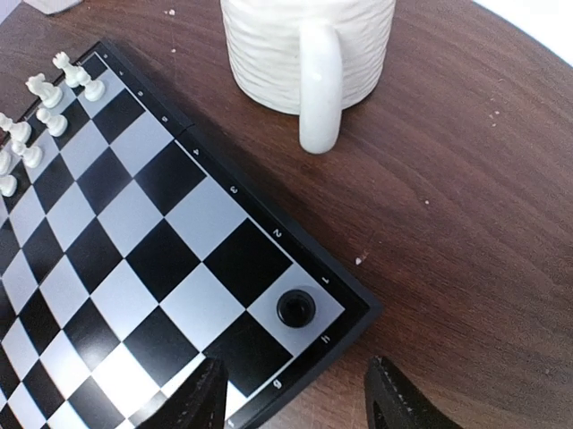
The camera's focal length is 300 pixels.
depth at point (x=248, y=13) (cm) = 11.4
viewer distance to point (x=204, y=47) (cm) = 19.9
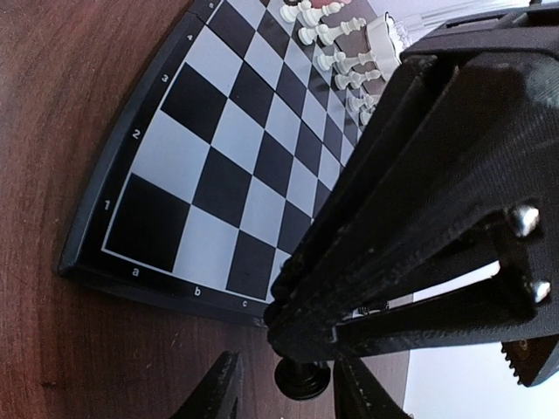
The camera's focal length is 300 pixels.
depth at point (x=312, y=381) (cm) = 8.4
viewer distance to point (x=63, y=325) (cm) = 8.7
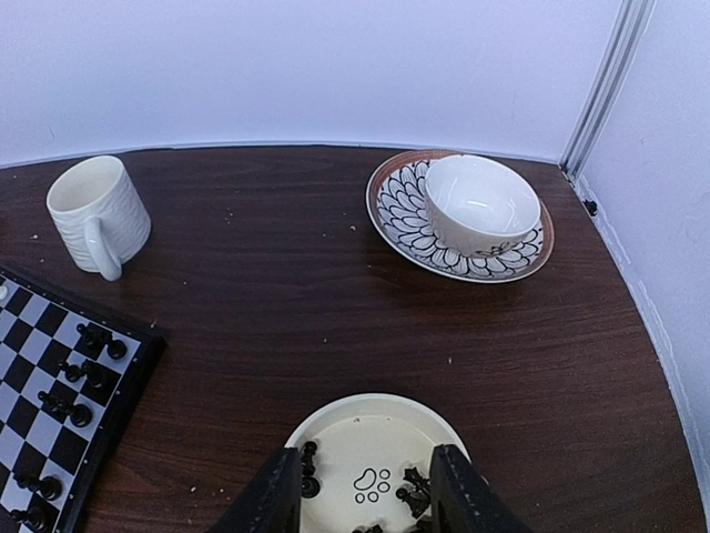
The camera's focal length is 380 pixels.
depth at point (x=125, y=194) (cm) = 31.7
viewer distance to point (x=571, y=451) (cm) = 25.4
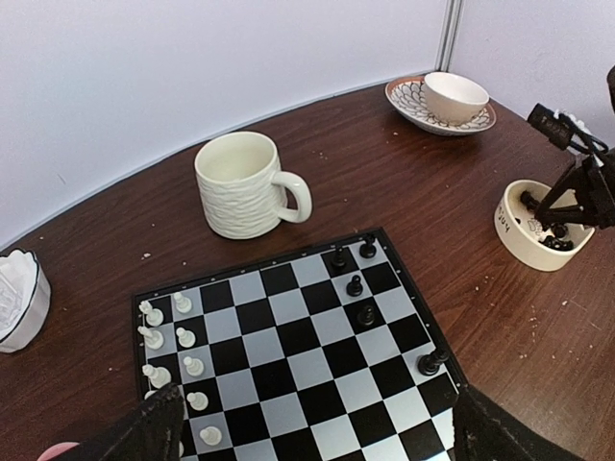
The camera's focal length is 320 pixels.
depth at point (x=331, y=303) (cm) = 29.7
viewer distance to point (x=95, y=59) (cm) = 32.5
